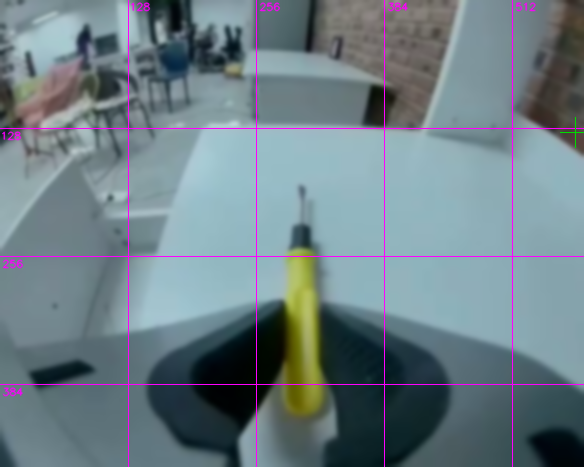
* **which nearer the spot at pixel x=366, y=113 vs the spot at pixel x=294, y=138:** the spot at pixel x=294, y=138
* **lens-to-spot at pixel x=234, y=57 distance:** 146.2 inches
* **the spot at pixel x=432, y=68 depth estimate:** 21.6 inches
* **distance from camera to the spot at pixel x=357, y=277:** 6.0 inches
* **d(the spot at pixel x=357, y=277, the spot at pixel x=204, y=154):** 8.4 inches
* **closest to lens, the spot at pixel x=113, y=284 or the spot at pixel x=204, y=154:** the spot at pixel x=204, y=154
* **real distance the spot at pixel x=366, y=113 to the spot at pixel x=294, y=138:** 39.8 inches
